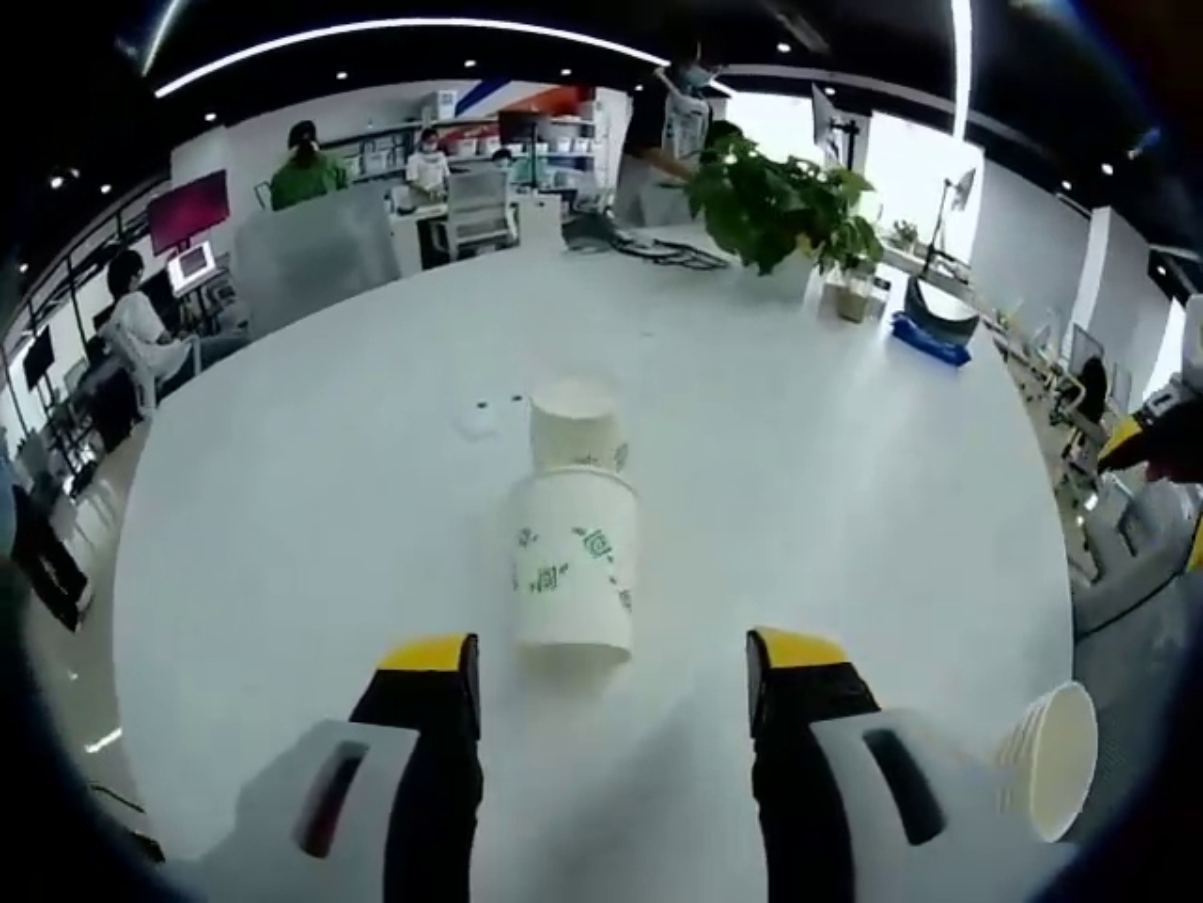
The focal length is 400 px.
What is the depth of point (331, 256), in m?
0.730
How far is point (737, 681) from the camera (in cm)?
17.5
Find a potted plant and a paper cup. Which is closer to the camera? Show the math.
Potted plant: pixel (771, 211), depth ≈ 51.8 cm
Paper cup: pixel (574, 537), depth ≈ 17.1 cm
Depths: 17.1 < 51.8
Closer to the camera: paper cup
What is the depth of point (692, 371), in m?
0.414
